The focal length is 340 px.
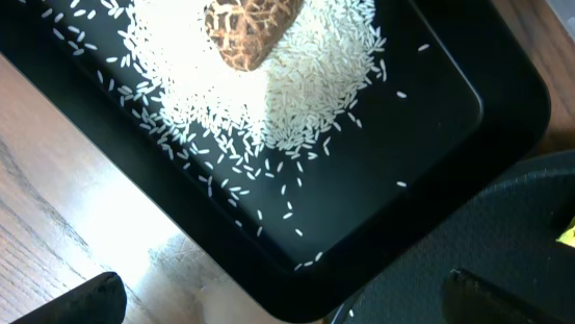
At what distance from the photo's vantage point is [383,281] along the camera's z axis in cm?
22.8

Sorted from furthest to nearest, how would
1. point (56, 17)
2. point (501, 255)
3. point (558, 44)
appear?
1. point (501, 255)
2. point (558, 44)
3. point (56, 17)

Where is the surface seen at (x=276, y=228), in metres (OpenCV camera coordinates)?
(-0.007, 0.043, 0.217)

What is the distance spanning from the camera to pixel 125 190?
0.687ft

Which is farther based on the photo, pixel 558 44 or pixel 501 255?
pixel 501 255

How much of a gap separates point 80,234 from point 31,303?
6.2 centimetres

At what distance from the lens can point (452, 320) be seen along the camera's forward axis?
90 mm

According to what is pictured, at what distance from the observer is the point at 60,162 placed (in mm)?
203

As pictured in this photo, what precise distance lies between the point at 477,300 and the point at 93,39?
0.703ft

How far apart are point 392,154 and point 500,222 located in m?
0.090

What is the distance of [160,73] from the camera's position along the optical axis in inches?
7.61

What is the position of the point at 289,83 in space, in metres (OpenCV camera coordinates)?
(0.001, -0.046, 0.199)

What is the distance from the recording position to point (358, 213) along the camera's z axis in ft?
0.719

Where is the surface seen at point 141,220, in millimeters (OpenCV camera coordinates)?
(-93, 37, 214)

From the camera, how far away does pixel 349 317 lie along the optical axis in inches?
9.11

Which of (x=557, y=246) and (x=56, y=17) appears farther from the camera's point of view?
(x=557, y=246)

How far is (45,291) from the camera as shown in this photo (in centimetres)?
21.9

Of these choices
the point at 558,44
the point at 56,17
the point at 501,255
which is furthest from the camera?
the point at 501,255

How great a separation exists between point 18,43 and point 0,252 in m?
0.135

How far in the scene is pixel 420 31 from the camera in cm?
19.9

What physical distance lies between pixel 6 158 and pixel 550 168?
340mm

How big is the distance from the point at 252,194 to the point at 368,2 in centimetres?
13.1
